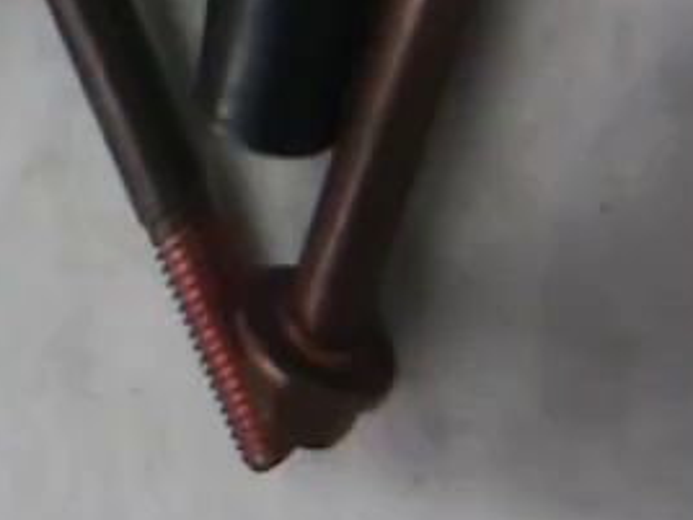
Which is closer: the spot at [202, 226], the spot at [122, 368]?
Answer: the spot at [202, 226]
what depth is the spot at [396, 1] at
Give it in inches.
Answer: 5.0 inches
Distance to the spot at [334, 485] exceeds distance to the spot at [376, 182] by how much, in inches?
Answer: 1.1 inches
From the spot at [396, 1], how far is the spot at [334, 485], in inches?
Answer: 2.5 inches
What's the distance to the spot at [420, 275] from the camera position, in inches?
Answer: 5.8 inches
